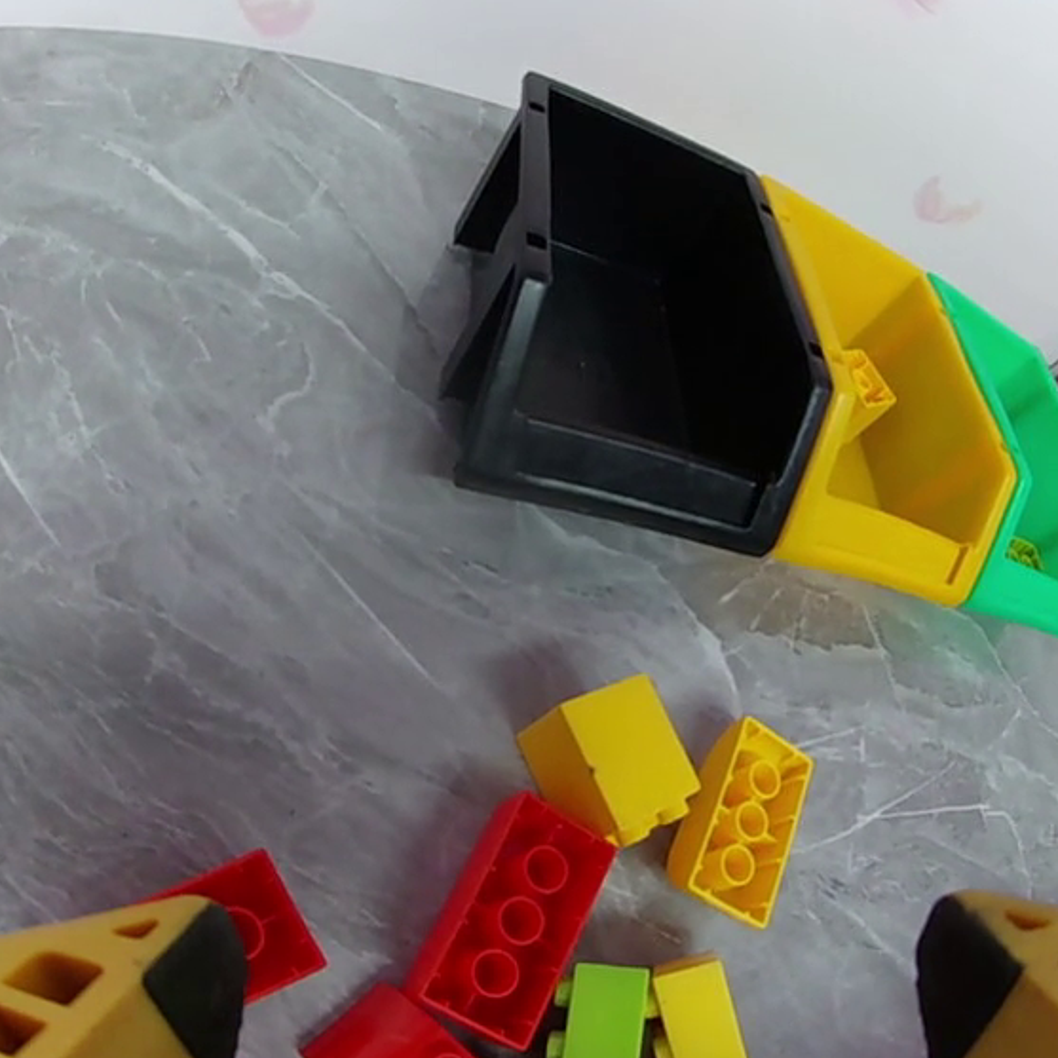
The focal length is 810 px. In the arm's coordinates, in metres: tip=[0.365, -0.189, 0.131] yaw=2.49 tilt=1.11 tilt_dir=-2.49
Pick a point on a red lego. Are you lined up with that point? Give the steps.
Red lego: pixel (489, 965)
Going straight down, the gripper lands at: (369, 967)
Gap right in the picture ≈ 0.028 m
Gap up in the picture ≈ 0.003 m
Picture right, in the arm's axes = (cos(yaw), sin(yaw)) = (cos(2.49), sin(2.49)) = (-0.795, 0.606)
Picture up, in the arm's axes = (-sin(yaw), cos(yaw)) = (-0.606, -0.795)
Move = gap right * picture right + gap up * picture up = 0.028 * (-0.795, 0.606) + 0.003 * (-0.606, -0.795) = (-0.024, 0.015) m
Target = tip + move = (0.365, -0.189) + (-0.024, 0.015) = (0.341, -0.174) m
Distance to move = sqrt((-0.024)^2 + 0.015^2) = 0.028 m
Lined up (within 0.02 m)? 0.028 >= 0.02, so no
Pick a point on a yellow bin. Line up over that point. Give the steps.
Yellow bin: pixel (905, 489)
Going straight down, the gripper lands at: (369, 967)
Gap right in the picture ≈ 0.228 m
Gap up in the picture ≈ 0.222 m
Picture right, in the arm's axes = (cos(yaw), sin(yaw)) = (cos(2.49), sin(2.49)) = (-0.795, 0.606)
Picture up, in the arm's axes = (-sin(yaw), cos(yaw)) = (-0.606, -0.795)
Move = gap right * picture right + gap up * picture up = 0.228 * (-0.795, 0.606) + 0.222 * (-0.606, -0.795) = (-0.316, -0.038) m
Target = tip + move = (0.365, -0.189) + (-0.316, -0.038) = (0.049, -0.227) m
Distance to move = sqrt((-0.316)^2 + (-0.038)^2) = 0.318 m
Lined up before moving (within 0.02 m)? 0.318 >= 0.02, so no
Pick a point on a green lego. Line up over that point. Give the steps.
Green lego: pixel (599, 1047)
Going straight down, the gripper lands at: (369, 967)
Gap right in the picture ≈ 0.052 m
Gap up in the picture ≈ -0.018 m
Picture right, in the arm's axes = (cos(yaw), sin(yaw)) = (cos(2.49), sin(2.49)) = (-0.795, 0.606)
Picture up, in the arm's axes = (-sin(yaw), cos(yaw)) = (-0.606, -0.795)
Move = gap right * picture right + gap up * picture up = 0.052 * (-0.795, 0.606) + (-0.018) * (-0.606, -0.795) = (-0.030, 0.046) m
Target = tip + move = (0.365, -0.189) + (-0.030, 0.046) = (0.335, -0.143) m
Distance to move = sqrt((-0.030)^2 + 0.046^2) = 0.055 m
Lined up before moving (within 0.02 m)? 0.055 >= 0.02, so no
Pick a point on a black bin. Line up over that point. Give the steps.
Black bin: pixel (637, 373)
Going straight down, the gripper lands at: (369, 967)
Gap right in the picture ≈ 0.084 m
Gap up in the picture ≈ 0.243 m
Picture right, in the arm's axes = (cos(yaw), sin(yaw)) = (cos(2.49), sin(2.49)) = (-0.795, 0.606)
Picture up, in the arm's axes = (-sin(yaw), cos(yaw)) = (-0.606, -0.795)
Move = gap right * picture right + gap up * picture up = 0.084 * (-0.795, 0.606) + 0.243 * (-0.606, -0.795) = (-0.214, -0.142) m
Target = tip + move = (0.365, -0.189) + (-0.214, -0.142) = (0.151, -0.331) m
Distance to move = sqrt((-0.214)^2 + (-0.142)^2) = 0.257 m
Lined up before moving (within 0.02 m)? 0.257 >= 0.02, so no
